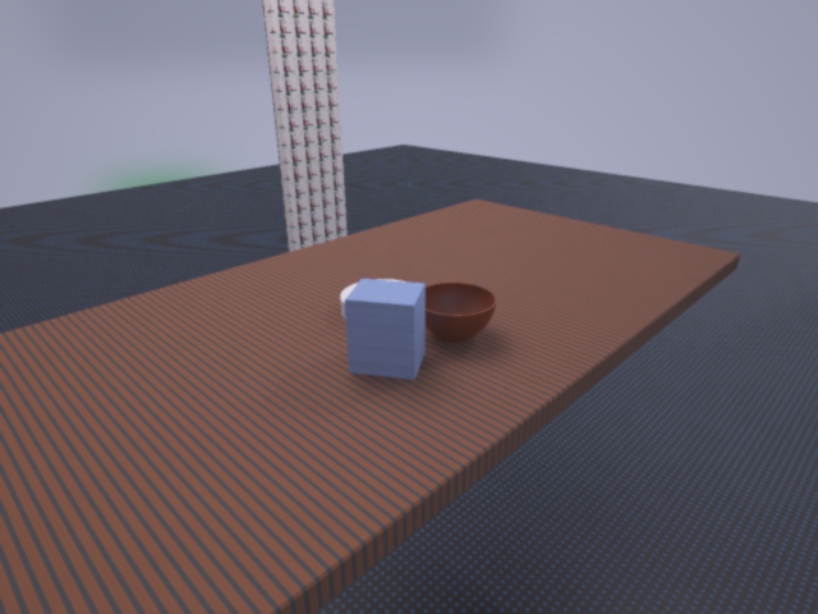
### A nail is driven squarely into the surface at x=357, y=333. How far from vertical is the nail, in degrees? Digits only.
90

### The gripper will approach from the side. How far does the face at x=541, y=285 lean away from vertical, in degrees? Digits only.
90

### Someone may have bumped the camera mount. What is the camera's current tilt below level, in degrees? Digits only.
25

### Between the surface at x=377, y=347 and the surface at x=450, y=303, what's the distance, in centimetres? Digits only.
16.4

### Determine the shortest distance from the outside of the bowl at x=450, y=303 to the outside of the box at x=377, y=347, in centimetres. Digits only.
0.9

